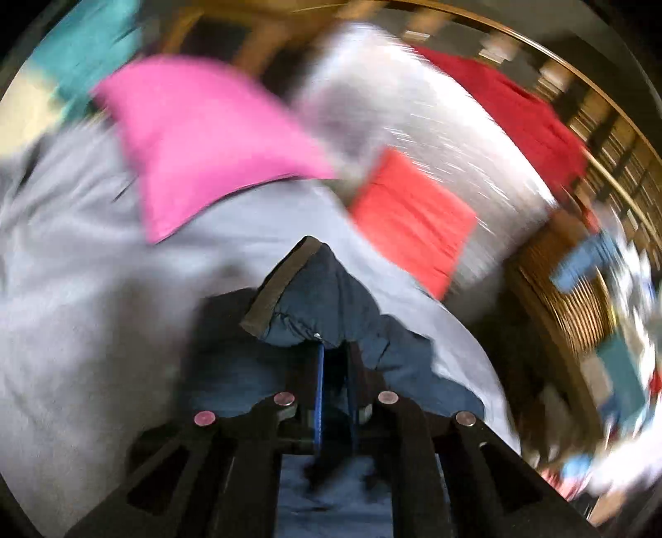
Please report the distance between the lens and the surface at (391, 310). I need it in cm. It's about 49.4 centimetres away.
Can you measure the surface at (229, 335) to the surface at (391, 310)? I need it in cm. Approximately 35.8 centimetres.
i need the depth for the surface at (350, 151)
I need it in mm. About 770 millimetres from the camera.
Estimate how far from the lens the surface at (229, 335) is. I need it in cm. Close to 20.2 centimetres.
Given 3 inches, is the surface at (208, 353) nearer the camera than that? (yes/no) no
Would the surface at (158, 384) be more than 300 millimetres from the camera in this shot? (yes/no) no
